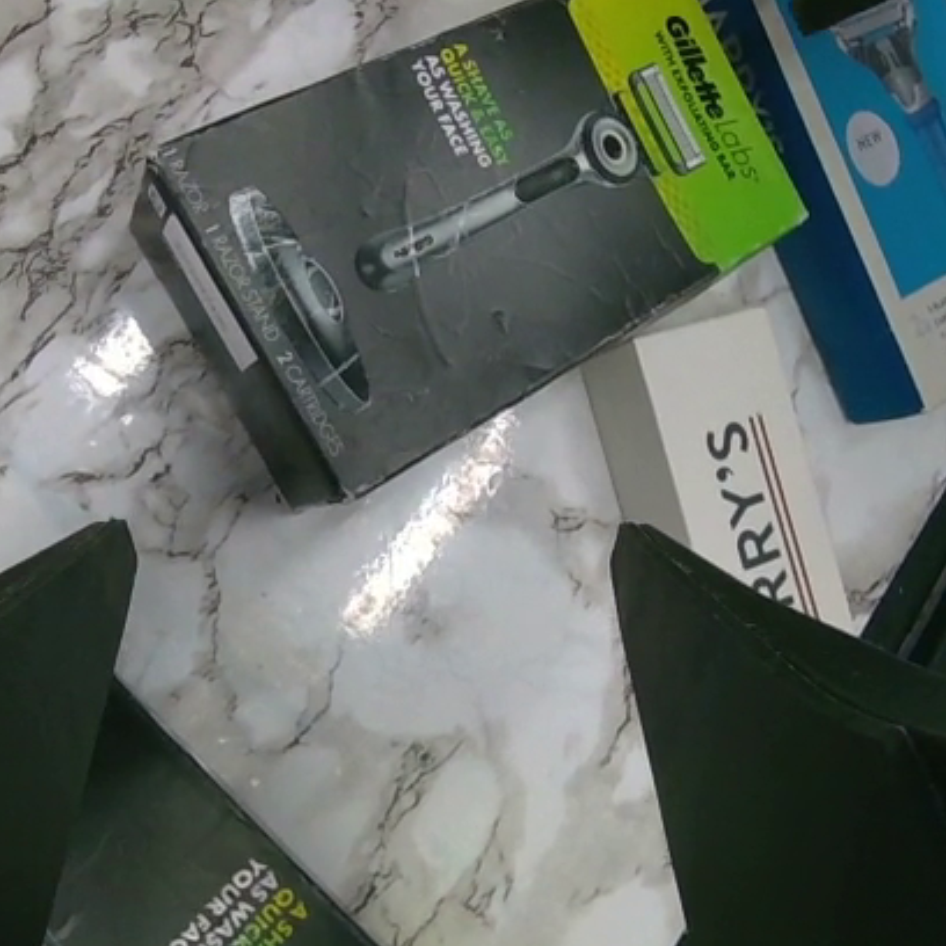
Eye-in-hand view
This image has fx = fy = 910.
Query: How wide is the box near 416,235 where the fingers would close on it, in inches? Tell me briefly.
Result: For the box near 416,235, the width is 3.7 in.
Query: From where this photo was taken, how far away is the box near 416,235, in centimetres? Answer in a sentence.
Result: From the viewpoint of this photo, the box near 416,235 is 23.4 cm away.
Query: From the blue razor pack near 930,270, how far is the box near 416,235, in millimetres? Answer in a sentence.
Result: As the crow flies, the blue razor pack near 930,270 to the box near 416,235 is 216 mm.
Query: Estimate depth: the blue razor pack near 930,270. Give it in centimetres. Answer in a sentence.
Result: Looking through the camera, the blue razor pack near 930,270 is about 33.4 cm away.
